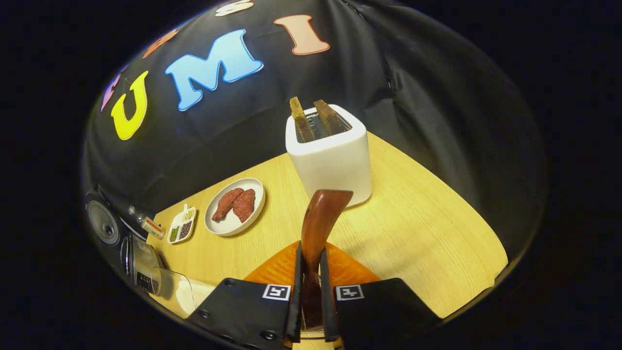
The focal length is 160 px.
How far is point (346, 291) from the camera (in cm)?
6.1
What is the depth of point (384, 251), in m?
0.199
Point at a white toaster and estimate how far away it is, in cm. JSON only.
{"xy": [330, 155], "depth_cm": 19.7}
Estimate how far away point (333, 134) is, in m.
0.214
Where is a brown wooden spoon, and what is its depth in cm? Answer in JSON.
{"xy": [319, 221], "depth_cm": 10.4}
